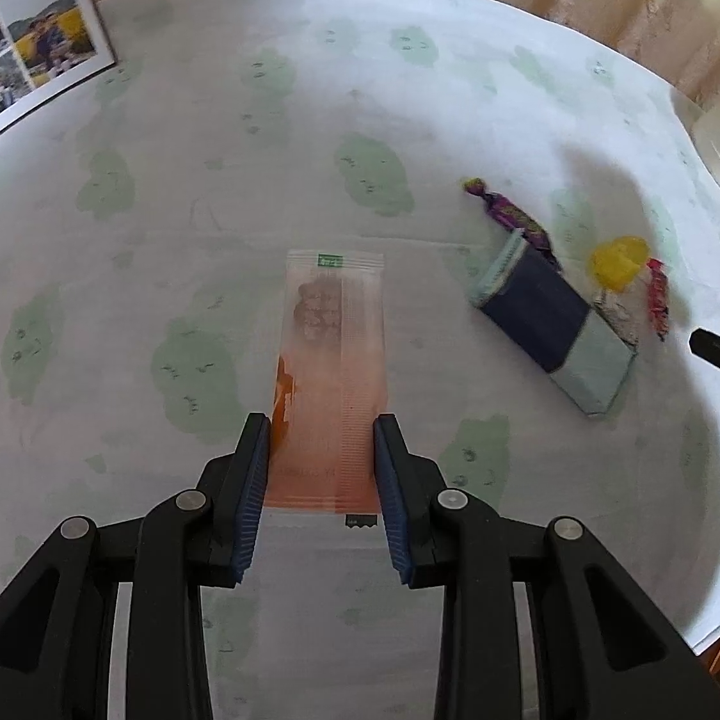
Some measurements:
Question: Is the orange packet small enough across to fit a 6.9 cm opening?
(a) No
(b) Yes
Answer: (b)

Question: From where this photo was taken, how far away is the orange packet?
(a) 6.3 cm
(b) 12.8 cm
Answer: (b)

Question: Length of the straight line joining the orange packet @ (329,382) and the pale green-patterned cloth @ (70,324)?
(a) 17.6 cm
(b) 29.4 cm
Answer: (a)

